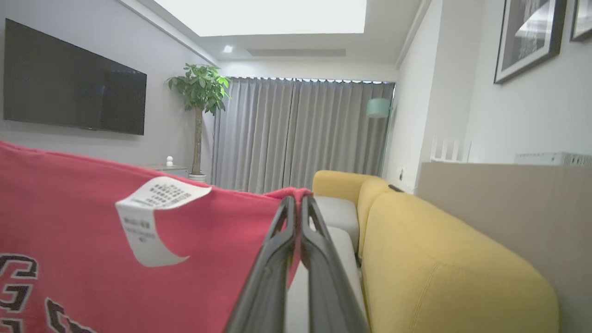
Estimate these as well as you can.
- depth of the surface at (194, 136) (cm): 340.6
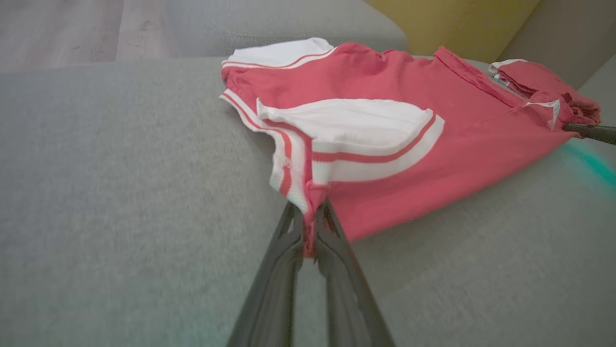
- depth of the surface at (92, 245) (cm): 11.8
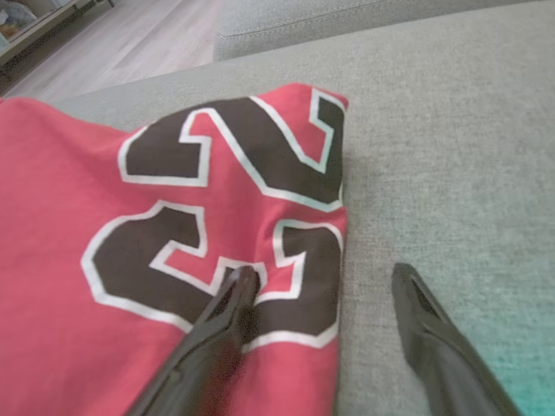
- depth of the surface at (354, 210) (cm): 11.5
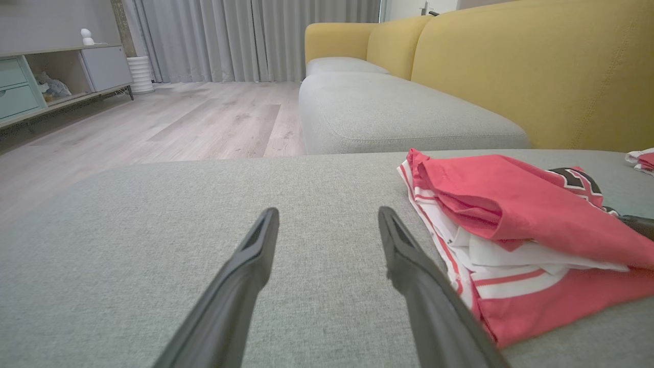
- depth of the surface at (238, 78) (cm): 327.1
